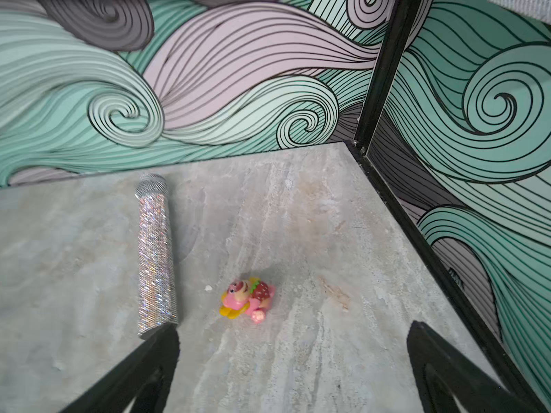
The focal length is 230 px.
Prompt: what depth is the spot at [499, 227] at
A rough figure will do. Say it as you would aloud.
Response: twelve inches

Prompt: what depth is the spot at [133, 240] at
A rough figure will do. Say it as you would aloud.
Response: fourteen inches

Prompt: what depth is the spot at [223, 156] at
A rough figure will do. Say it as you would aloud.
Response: twenty inches

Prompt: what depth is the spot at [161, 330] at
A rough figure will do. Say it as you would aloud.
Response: four inches

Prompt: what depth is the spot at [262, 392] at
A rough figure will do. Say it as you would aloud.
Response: ten inches

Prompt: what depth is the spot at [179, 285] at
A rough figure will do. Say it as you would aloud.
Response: thirteen inches

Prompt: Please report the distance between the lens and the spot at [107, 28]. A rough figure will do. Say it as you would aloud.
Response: thirteen inches

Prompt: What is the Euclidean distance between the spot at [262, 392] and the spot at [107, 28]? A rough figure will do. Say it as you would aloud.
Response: nineteen inches

